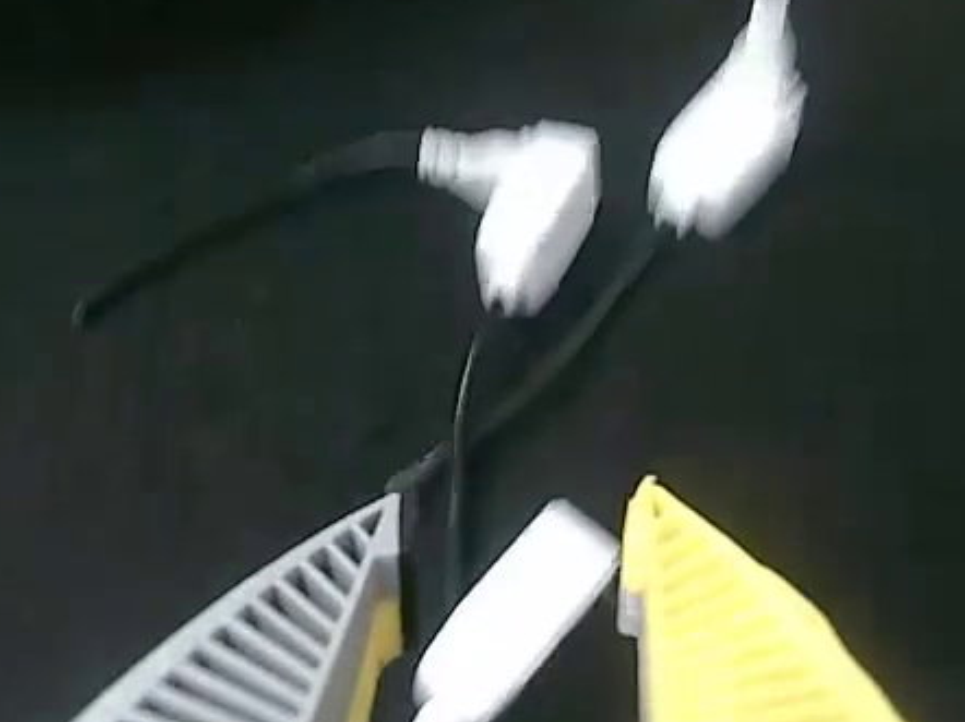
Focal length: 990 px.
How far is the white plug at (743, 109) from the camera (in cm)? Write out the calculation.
Physical span ≈ 3.3 cm
Endpoints: (703, 85), (795, 140)
Apparent span = √((795 − 703)² + (140 − 85)²) = 107 px
Distance from the camera = focal length × physical span / apparent span = 990 × 3.3 / 107 = 30.5 cm
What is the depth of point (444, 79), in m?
0.349
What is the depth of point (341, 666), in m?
0.098
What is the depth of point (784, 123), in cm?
30.6
